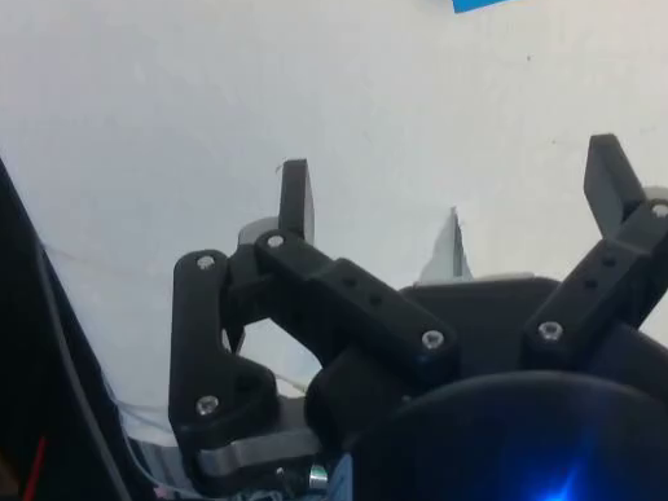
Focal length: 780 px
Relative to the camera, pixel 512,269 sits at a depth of 0.750 metres.
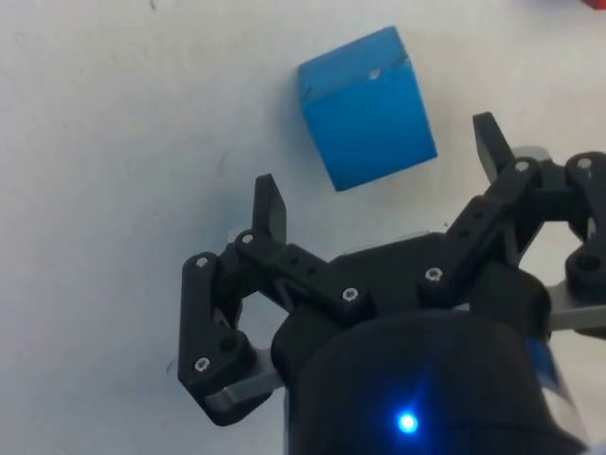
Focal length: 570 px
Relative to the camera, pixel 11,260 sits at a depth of 0.358 metres.
